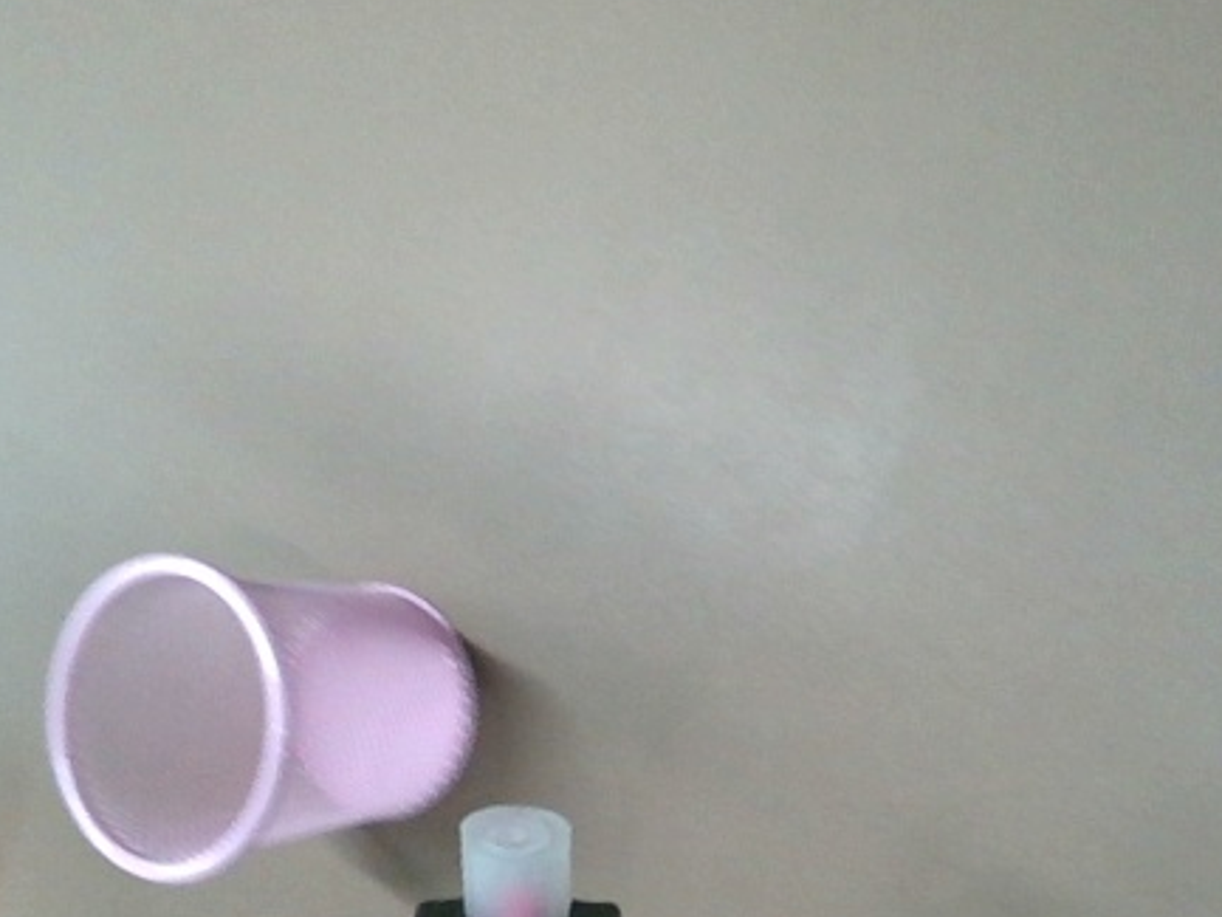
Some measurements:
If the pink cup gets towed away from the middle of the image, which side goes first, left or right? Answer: left
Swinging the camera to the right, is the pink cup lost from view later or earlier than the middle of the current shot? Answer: earlier
